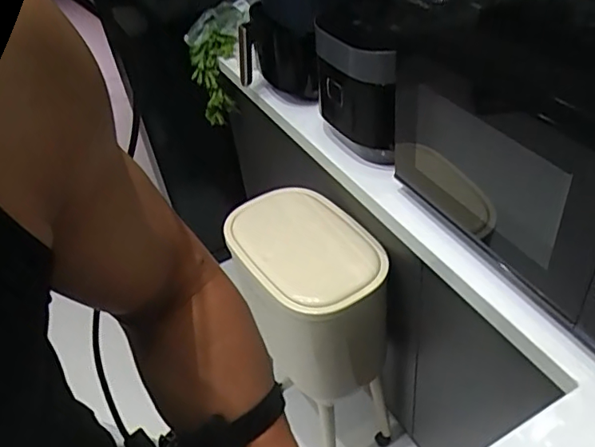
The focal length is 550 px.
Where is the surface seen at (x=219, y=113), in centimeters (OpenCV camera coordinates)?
(-18.3, -25.7, 129.7)

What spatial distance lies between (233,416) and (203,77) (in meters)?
1.01

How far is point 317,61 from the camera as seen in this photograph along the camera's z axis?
0.92 m

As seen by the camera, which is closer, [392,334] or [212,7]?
[392,334]

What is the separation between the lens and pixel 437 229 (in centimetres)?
80.4

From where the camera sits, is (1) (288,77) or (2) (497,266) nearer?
(2) (497,266)

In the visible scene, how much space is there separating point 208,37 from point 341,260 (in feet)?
2.08

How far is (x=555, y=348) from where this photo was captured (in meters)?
0.65

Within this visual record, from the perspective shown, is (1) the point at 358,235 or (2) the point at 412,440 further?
(2) the point at 412,440

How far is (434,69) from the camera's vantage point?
801 millimetres

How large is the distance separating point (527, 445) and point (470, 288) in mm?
220

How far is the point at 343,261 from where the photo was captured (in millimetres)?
948

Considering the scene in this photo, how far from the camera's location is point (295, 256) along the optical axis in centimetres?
97.2

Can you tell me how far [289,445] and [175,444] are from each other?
86mm

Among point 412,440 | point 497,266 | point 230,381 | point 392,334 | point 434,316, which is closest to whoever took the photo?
point 230,381

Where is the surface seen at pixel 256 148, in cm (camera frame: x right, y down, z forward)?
(-9.7, -17.9, 131.4)

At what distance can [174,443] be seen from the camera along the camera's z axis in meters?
0.41

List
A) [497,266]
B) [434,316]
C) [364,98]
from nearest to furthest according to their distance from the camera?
[497,266] < [364,98] < [434,316]

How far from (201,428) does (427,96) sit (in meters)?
0.51

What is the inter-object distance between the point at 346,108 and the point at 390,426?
81.4cm

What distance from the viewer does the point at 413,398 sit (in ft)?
3.76

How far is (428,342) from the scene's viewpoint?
1019 millimetres

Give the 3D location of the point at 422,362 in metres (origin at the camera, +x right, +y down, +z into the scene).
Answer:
(0.243, 0.271, 1.066)
